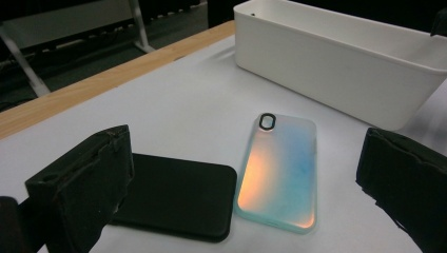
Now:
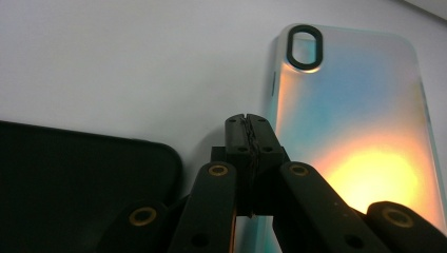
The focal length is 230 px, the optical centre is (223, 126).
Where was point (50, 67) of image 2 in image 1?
[172, 136]
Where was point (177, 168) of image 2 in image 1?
[236, 174]
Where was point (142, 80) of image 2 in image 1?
[215, 142]
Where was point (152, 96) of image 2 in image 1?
[220, 148]
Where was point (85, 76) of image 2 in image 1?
[188, 140]
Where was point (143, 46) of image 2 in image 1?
[213, 128]
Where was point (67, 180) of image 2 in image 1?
[191, 177]
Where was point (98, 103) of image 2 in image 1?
[196, 151]
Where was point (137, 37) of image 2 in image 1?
[210, 124]
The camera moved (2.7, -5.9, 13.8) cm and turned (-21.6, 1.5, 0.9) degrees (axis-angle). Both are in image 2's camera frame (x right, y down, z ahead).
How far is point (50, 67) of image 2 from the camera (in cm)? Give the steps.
Match in image 1: (172, 136)
Lens distortion: small
With the camera's turn undone = (172, 136) rotated by (21.6, -1.5, -0.9) degrees = (162, 47)
Shift in x = 162 - 50 = 112 px
Pixels from centre = 162 - 223 = -61 px
Depth = (focal length × move right - pixels from centre × move ahead) / shift = (230 × 2.7 - (-61) × 13.8) / 112 = (621 - (-841.8)) / 112 = 1462.8 / 112 = 13.1 cm
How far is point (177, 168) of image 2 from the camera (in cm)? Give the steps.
Match in image 1: (236, 174)
Lens distortion: small
With the camera's turn undone = (236, 174) rotated by (21.6, -1.5, -0.9) degrees = (230, 86)
Shift in y = 86 - 168 = -82 px
Pixels from centre = 86 - 126 = -40 px
Depth = (focal length × move down - pixels from centre × move ahead) / shift = (230 × (-5.9) - (-40) × 13.8) / (-82) = (-1357 - (-552)) / (-82) = -805 / (-82) = 9.8 cm
